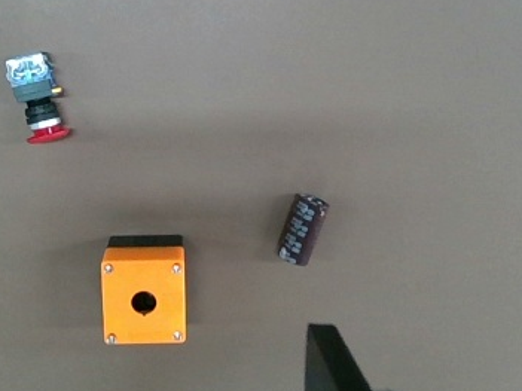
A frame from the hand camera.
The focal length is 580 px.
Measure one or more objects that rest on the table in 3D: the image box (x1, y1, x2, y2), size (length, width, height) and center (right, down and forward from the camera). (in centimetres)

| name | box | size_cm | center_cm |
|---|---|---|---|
| orange control box | [101, 235, 187, 345] | [8.4, 7.2, 6.2] | [-10.7, 8.0, 53.3] |
| black cylindrical capacitor | [278, 193, 329, 266] | [6.4, 2.7, 2.9] | [3.6, 2.9, 55.8] |

